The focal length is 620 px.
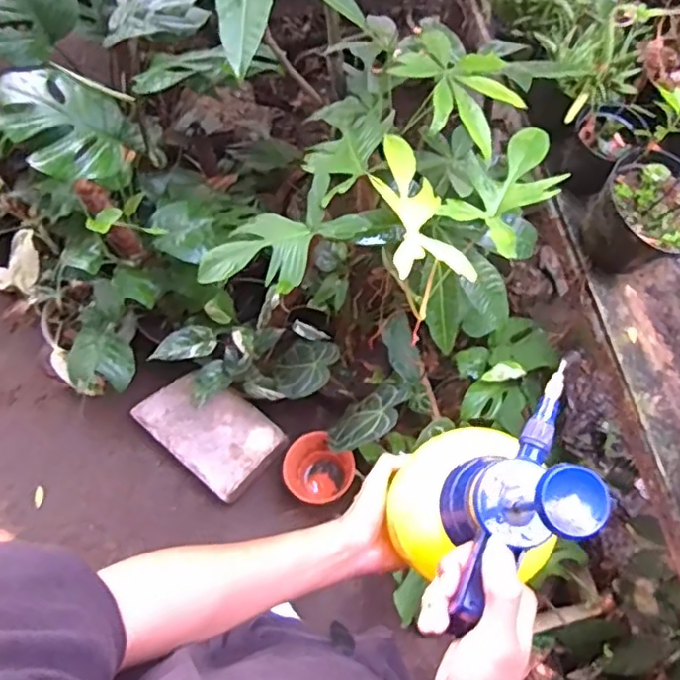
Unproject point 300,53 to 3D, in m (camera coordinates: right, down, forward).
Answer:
(-0.135, -1.011, 2.210)

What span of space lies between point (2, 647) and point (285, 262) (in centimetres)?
63.5

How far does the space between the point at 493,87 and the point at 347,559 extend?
64.6 cm

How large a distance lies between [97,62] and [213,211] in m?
0.436

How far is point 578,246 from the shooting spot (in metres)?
1.011

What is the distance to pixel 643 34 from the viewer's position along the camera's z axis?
1038mm

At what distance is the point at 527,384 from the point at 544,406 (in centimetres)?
83.2

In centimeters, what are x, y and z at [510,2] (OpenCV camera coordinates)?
(29.2, -57.6, 105.2)

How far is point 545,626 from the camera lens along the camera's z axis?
46.22 inches

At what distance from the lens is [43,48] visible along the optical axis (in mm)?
1078

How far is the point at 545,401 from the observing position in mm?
402

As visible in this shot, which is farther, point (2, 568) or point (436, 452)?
point (436, 452)

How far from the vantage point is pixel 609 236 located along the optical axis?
94.3 cm

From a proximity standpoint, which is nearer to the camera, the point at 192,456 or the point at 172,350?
the point at 172,350

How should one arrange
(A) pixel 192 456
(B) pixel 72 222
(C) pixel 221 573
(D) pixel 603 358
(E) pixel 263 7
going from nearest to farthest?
(C) pixel 221 573 → (E) pixel 263 7 → (D) pixel 603 358 → (B) pixel 72 222 → (A) pixel 192 456

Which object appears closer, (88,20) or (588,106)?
(588,106)

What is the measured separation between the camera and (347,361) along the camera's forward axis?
4.734 ft

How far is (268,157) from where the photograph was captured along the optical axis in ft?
4.735

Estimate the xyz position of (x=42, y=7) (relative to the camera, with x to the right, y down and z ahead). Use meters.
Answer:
(-0.477, -0.534, 1.027)

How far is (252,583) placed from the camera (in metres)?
0.489

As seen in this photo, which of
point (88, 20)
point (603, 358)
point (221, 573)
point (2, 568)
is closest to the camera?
point (2, 568)

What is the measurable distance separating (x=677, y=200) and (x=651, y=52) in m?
0.298

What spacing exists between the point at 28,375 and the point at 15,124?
0.775 meters
